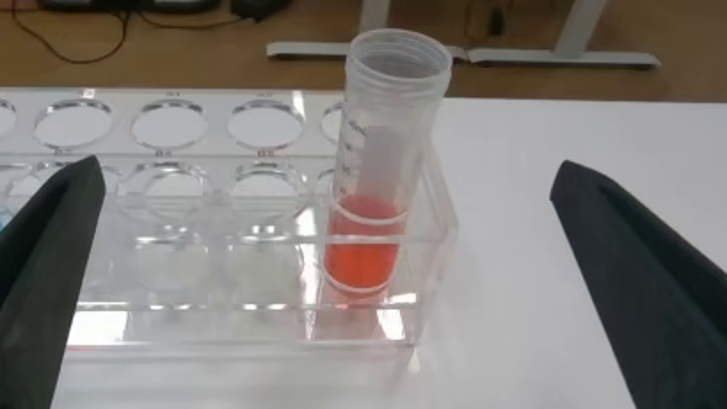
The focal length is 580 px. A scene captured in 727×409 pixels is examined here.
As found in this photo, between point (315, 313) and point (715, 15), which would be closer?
point (315, 313)

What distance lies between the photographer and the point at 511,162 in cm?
32.6

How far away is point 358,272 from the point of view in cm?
20.9

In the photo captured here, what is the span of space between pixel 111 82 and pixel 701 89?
1684 millimetres

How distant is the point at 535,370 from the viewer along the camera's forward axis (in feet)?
0.782

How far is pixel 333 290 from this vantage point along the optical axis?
0.223 meters

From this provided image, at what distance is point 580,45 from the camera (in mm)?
1761

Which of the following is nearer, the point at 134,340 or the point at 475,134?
the point at 134,340

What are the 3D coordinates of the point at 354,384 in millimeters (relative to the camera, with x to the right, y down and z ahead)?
(-4, 69, 221)

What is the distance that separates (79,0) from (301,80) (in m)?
0.775

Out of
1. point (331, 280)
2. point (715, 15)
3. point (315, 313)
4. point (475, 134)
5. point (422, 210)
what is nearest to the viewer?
point (422, 210)

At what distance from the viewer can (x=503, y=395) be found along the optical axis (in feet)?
0.749

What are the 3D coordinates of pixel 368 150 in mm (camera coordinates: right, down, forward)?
(1, -16, 175)

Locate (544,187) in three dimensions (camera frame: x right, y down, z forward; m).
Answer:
(0.093, -0.009, 0.316)

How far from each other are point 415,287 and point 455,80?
1.503m

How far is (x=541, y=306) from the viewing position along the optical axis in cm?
26.1

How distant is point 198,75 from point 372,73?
4.923 feet

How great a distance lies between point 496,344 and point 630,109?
0.206 meters

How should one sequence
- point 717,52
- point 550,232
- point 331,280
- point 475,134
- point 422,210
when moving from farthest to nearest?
point 717,52 > point 475,134 > point 550,232 > point 331,280 > point 422,210

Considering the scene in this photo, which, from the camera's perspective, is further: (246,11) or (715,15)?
(715,15)

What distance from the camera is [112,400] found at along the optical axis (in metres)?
0.200

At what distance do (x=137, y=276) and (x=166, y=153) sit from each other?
0.187 feet

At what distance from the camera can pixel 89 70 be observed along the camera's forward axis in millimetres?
1498
